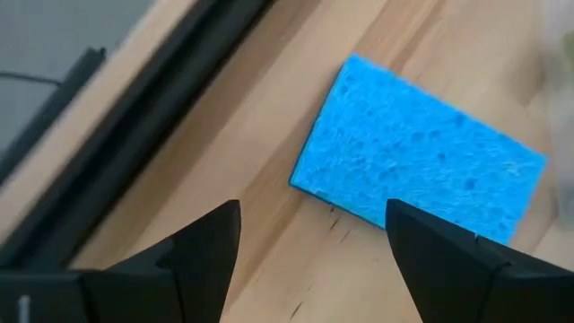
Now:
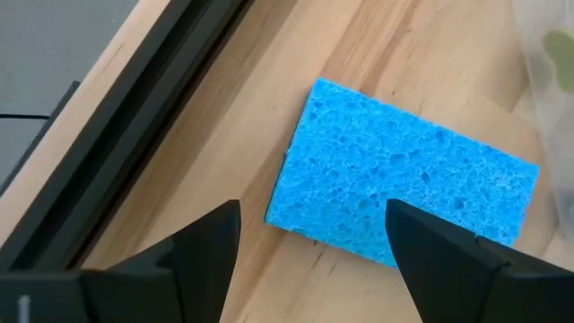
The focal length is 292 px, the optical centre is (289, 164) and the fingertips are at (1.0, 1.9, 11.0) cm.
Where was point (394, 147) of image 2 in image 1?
[416, 126]
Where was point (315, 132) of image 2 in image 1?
[344, 104]
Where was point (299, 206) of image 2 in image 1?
[324, 171]
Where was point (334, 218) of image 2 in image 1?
[356, 186]
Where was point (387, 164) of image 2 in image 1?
[408, 141]
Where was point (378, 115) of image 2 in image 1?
[404, 94]
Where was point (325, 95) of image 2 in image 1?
[356, 71]
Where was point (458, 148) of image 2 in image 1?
[475, 133]
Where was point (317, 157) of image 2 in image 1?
[345, 128]
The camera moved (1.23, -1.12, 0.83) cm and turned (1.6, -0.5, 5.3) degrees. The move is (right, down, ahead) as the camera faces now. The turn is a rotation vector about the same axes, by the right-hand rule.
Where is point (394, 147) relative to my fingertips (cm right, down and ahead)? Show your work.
Match in image 1: (416, 126)
Lens distortion: small
Without the rotation = (416, 126) rotated by (-1.6, 0.5, -5.3) degrees = (415, 122)
Disparity in y = 122 − 147 = -25 px
Pixels from centre = 122 − 164 = -42 px
Depth = (focal length × move down − pixels from centre × move ahead) / disparity = (292 × (-1.12) − (-42) × 0.83) / (-25) = (-327.04 − (-34.86)) / (-25) = -292.18 / (-25) = 11.7 cm
Right of the camera = (x − centre x) × depth / focal length = (394 − 289) × 11.7 / 292 = 4.2 cm
Down from the camera = (y − centre y) × depth / focal length = (147 − 164) × 11.7 / 292 = -0.7 cm
Offset = (right, down, depth) − fingertips = (4.2, -0.7, 11.7) − (1.0, 1.9, 11.0) = (3.2, -2.6, 0.7) cm
Between the fingers? no
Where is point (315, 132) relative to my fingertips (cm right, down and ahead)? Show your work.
Match in image 1: (344, 104)
Lens distortion: small
Without the rotation = (344, 104) rotated by (-1.6, 0.5, -5.3) degrees = (341, 107)
Disparity in x = 341 − 315 = 26 px
Pixels from centre = 341 − 289 = 52 px
Depth = (focal length × move right − pixels from centre × move ahead) / disparity = (292 × 1.23 − 52 × 0.83) / 26 = (359.16 − 43.16) / 26 = 316 / 26 = 12.2 cm
Right of the camera = (x − centre x) × depth / focal length = (315 − 289) × 12.2 / 292 = 1.1 cm
Down from the camera = (y − centre y) × depth / focal length = (132 − 164) × 12.2 / 292 = -1.3 cm
Offset = (right, down, depth) − fingertips = (1.1, -1.3, 12.2) − (1.0, 1.9, 11.0) = (0.1, -3.2, 1.2) cm
Between the fingers? no
